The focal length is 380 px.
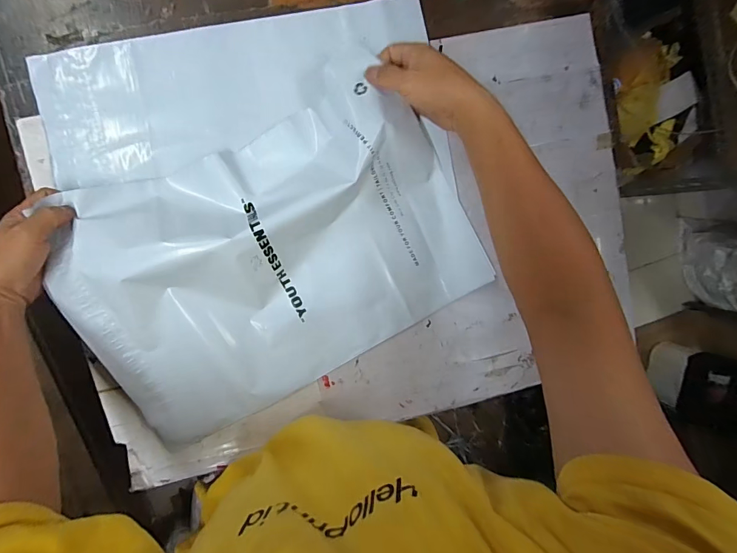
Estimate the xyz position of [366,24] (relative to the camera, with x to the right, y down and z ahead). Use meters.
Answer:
(-0.004, -0.308, 0.454)

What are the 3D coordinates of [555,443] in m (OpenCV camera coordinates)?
(0.141, 0.126, 0.305)

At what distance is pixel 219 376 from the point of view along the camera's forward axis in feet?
1.548

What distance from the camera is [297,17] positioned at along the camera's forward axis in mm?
446

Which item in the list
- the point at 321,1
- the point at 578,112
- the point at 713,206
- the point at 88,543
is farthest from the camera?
the point at 713,206

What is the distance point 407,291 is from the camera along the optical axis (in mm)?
490

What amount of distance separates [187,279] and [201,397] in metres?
0.157

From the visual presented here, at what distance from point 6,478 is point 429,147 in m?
0.519

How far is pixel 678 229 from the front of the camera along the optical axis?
151.3 centimetres

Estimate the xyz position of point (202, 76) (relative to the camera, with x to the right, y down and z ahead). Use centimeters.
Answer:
(-19.9, -23.9, 43.6)

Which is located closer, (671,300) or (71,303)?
(71,303)

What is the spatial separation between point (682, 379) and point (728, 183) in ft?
2.377

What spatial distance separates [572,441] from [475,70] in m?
0.429

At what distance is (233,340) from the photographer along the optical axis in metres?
0.465

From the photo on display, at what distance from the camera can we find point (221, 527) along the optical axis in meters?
0.284

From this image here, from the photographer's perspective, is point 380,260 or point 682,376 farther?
point 682,376

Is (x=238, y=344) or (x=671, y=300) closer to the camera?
(x=238, y=344)

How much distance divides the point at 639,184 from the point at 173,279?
1.487 m

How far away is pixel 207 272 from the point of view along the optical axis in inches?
16.37

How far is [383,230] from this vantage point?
1.548 ft

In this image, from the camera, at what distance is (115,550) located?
278 mm

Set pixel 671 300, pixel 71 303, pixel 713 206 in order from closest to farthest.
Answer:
pixel 71 303
pixel 713 206
pixel 671 300

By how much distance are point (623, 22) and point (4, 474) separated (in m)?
1.766
